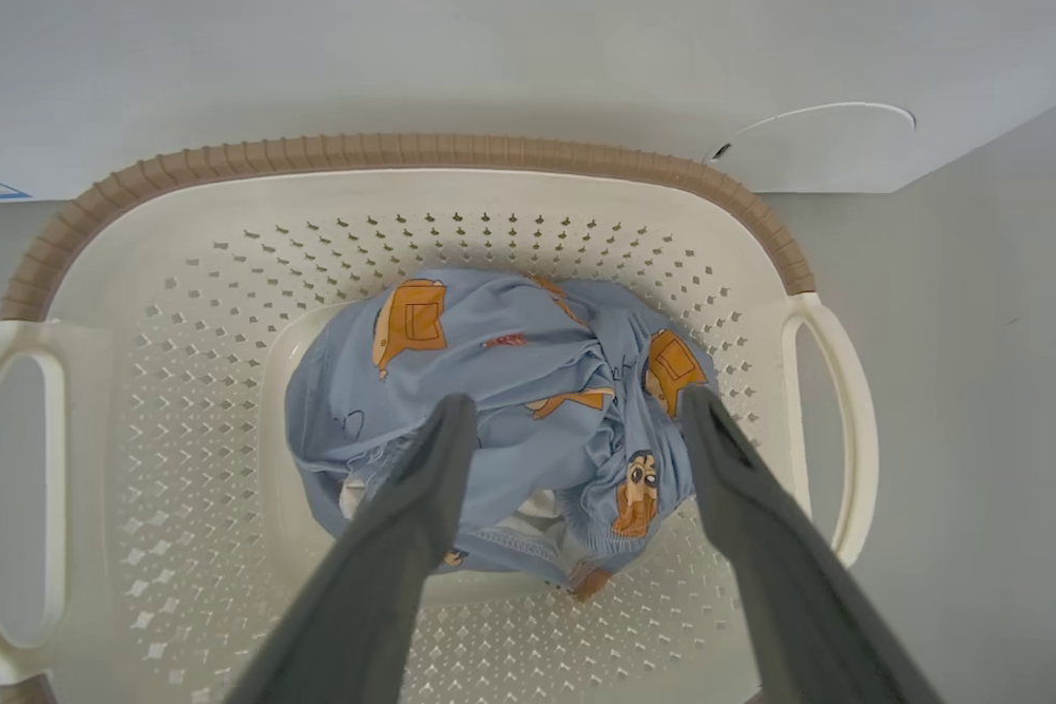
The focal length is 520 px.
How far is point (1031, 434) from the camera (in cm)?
38.9
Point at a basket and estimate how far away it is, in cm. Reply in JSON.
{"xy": [395, 150], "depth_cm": 19.6}
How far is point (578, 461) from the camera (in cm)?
25.2
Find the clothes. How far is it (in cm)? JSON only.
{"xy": [511, 356], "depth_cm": 25.2}
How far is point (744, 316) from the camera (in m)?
0.246
